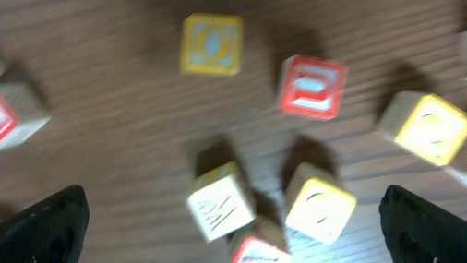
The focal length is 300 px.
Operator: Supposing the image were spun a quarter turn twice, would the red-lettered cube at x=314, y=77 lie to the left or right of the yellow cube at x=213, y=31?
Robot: left
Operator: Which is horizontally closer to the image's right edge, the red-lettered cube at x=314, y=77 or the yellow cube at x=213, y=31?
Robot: the red-lettered cube
